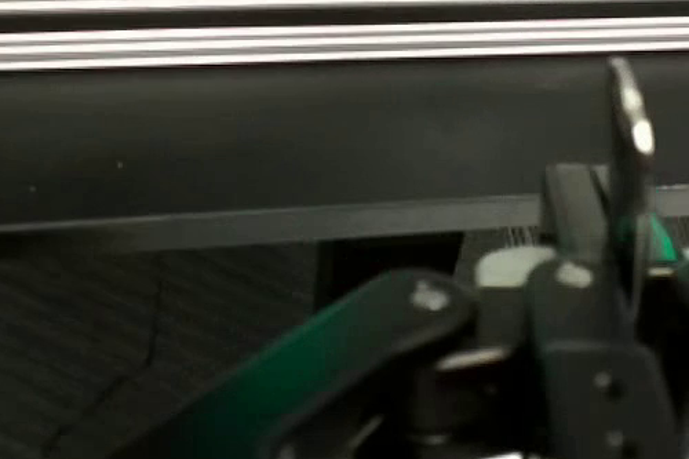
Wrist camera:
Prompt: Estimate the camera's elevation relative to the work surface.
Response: 23.3 cm

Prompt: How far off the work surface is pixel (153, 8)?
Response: 2.7 cm

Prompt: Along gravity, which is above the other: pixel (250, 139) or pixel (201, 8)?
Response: pixel (201, 8)

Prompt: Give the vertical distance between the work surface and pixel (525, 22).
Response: 1.6 cm

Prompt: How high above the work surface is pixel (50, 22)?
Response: 2.1 cm

